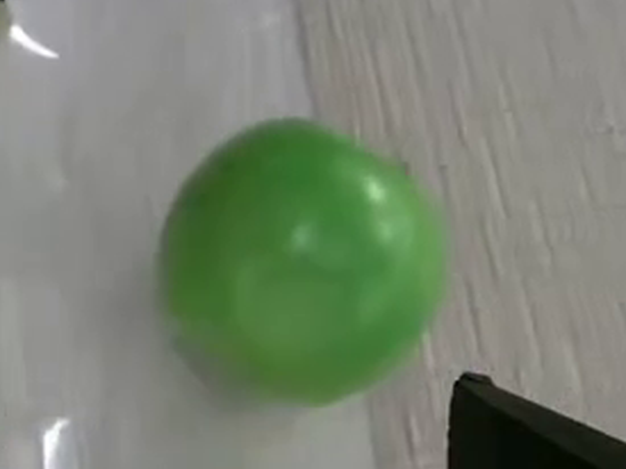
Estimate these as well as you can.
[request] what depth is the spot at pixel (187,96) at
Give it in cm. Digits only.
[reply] 28.3
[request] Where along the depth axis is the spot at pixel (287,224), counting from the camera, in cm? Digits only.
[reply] 19.0
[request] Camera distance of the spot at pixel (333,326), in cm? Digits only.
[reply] 19.4
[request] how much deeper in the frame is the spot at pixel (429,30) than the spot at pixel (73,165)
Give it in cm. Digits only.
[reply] 5.1
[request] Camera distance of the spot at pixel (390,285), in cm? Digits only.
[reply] 19.6
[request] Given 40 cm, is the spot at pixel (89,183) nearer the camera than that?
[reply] Yes
